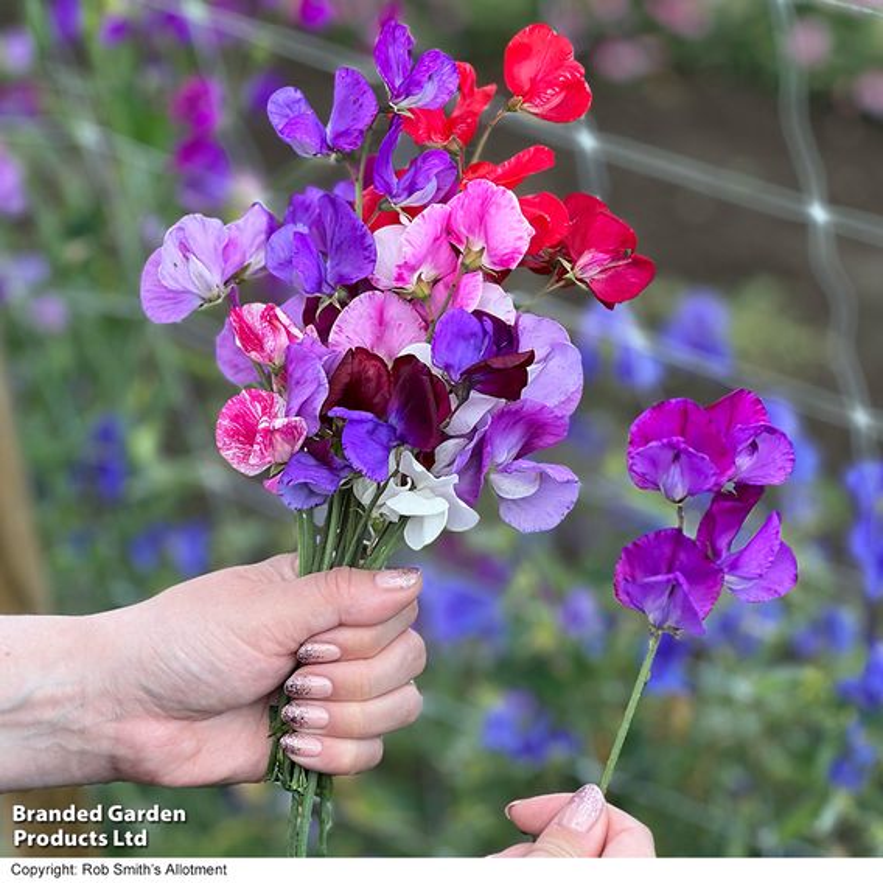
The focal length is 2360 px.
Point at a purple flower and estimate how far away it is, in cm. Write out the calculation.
Location: (513, 468)
Endpoints: (476, 432), (569, 510)
Apparent size = sqrt((569 - 476)**2 + (510 - 432)**2) = 121 px
Physical size ~ 4.9 cm
Depth = focal length * physical size / apparent size = 2360 * 4.9 / 121 = 95.6 cm
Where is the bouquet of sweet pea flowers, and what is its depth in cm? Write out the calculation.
Location: (403, 322)
Endpoints: (291, 851), (515, 36)
Apparent size = sqrt((515 - 291)**2 + (851 - 36)**2) = 845 px
Physical size ~ 33.9 cm
Depth = focal length * physical size / apparent size = 2360 * 33.9 / 845 = 94.7 cm
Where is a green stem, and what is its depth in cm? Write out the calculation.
Location: (631, 708)
Endpoints: (602, 792), (658, 630)
Apparent size = sqrt((658 - 602)**2 + (792 - 630)**2) = 171 px
Physical size ~ 6.8 cm
Depth = focal length * physical size / apparent size = 2360 * 6.8 / 171 = 93.8 cm
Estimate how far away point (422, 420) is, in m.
0.918
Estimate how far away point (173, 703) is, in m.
1.164
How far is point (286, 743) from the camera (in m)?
1.024
